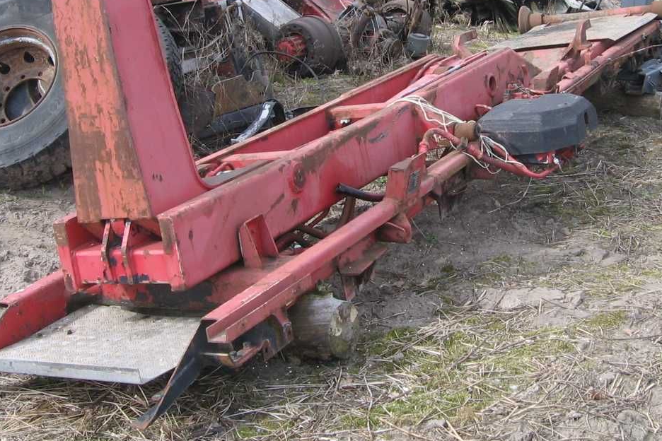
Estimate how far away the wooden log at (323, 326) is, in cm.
323.8
